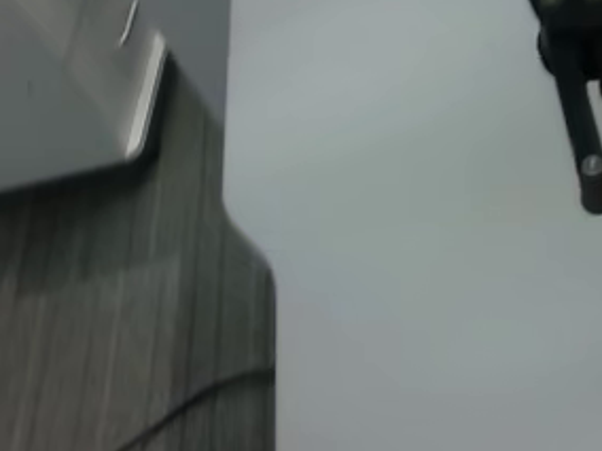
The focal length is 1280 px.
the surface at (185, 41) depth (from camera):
98.6cm.
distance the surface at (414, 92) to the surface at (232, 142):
8.3cm.
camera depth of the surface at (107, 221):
174.4cm.
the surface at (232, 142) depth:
55.4cm.
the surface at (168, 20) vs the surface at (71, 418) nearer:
The surface at (168, 20).
